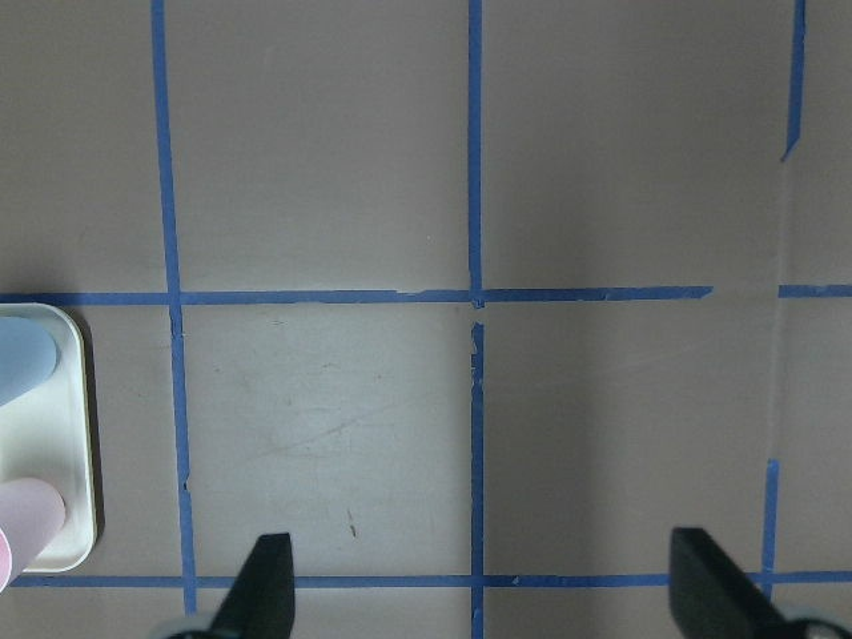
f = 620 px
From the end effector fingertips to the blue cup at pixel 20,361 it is 41.8 cm.
